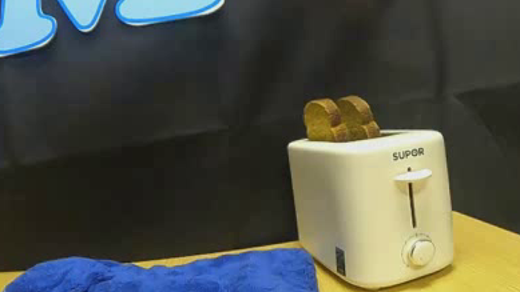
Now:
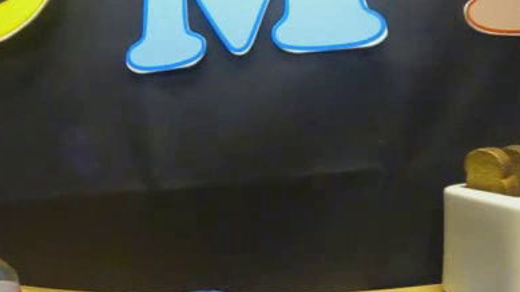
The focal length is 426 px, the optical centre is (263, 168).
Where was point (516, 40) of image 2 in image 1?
[363, 1]
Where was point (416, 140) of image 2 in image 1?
[260, 100]
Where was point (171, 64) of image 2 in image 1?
[25, 46]
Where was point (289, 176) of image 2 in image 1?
[137, 144]
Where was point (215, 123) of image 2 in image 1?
[66, 98]
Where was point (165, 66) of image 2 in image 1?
[19, 48]
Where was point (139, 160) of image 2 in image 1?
[1, 140]
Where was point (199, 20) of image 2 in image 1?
[51, 3]
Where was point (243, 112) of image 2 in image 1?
[91, 86]
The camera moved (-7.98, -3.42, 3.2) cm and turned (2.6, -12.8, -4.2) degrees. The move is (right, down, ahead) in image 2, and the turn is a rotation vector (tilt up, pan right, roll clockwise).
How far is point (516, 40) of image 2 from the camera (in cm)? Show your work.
In image 1: (363, 1)
Lens distortion: too large to triangulate
Depth: about 56.2 cm
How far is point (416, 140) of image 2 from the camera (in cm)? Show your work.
In image 1: (260, 100)
Lens distortion: too large to triangulate
Depth: about 58.2 cm
